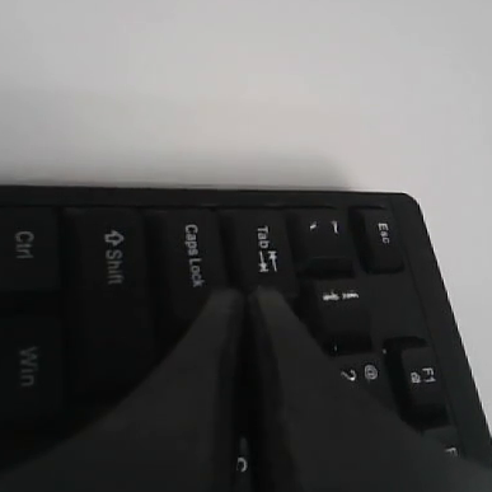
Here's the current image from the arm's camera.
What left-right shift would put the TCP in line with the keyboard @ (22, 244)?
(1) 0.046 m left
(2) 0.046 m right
1
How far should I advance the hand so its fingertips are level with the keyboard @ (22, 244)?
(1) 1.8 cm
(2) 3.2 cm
1
